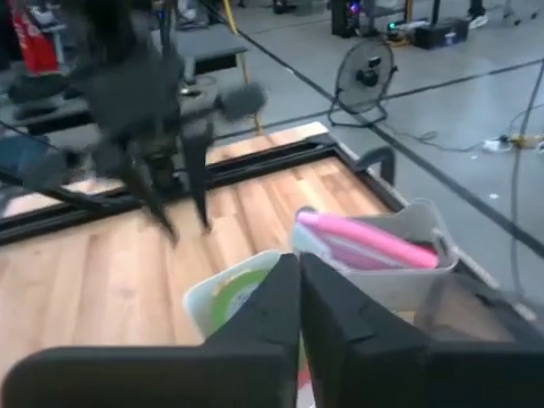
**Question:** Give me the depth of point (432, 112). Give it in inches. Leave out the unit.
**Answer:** 112.6

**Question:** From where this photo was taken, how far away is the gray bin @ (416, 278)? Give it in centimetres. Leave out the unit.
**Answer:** 42.9

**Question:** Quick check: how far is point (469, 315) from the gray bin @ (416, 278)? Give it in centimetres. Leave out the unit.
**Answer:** 7.5

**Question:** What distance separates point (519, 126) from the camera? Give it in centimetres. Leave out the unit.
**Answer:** 252.5

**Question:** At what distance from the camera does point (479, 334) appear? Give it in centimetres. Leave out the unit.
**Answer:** 42.8

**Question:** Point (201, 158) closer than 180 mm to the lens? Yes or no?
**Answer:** no

